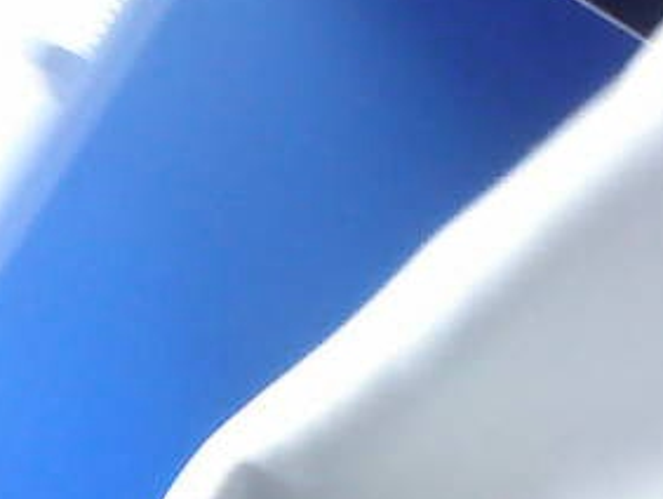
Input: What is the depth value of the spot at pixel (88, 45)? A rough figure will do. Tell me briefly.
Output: Its depth is about 551 millimeters.
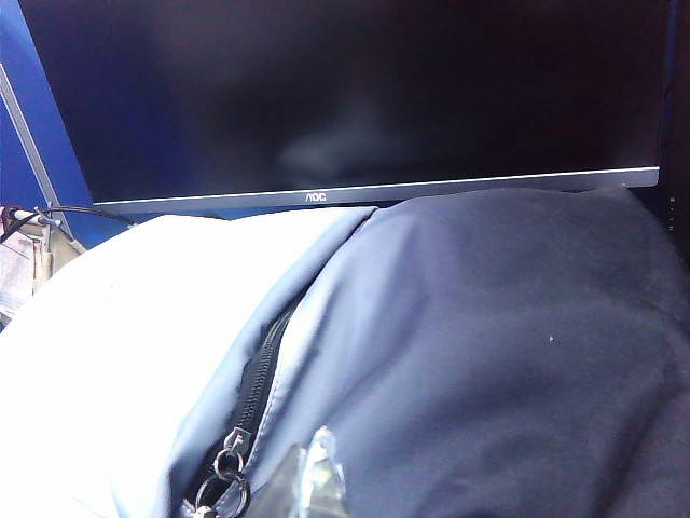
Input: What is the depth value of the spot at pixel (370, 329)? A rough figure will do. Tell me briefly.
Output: Its depth is about 251 millimeters.
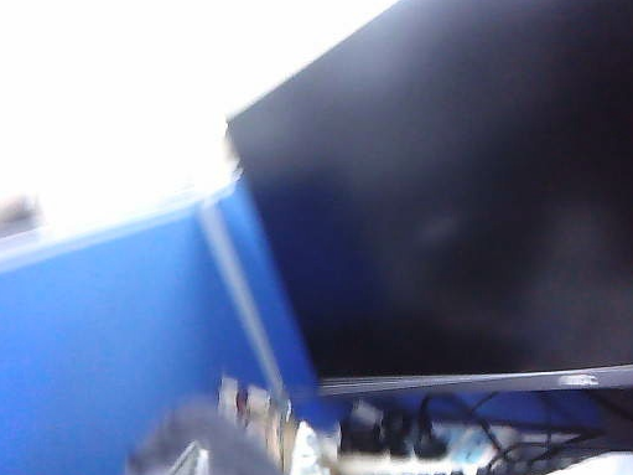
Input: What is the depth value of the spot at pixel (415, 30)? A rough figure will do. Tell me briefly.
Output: Its depth is about 487 millimeters.
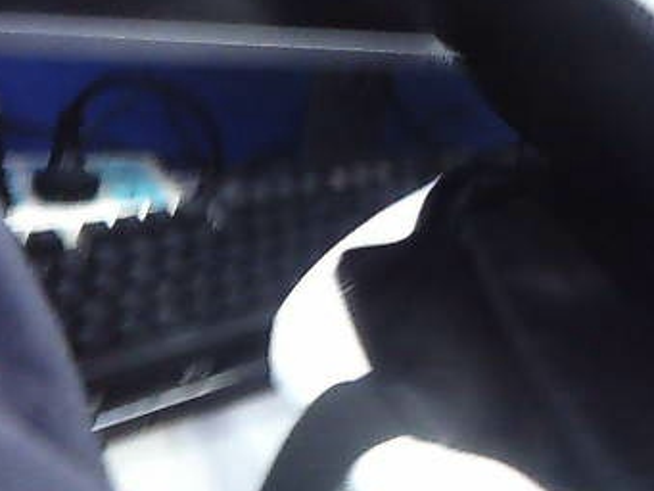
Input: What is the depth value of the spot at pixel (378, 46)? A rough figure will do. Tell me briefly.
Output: Its depth is about 531 millimeters.
